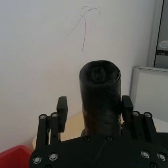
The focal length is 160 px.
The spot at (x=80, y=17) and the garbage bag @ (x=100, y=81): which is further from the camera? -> the spot at (x=80, y=17)
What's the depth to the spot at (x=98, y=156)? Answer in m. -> 0.104 m
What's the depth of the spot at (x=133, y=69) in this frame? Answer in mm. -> 912 mm
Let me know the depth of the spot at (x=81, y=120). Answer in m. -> 0.621 m
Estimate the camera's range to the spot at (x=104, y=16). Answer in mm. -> 559 mm
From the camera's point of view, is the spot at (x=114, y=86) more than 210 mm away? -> no
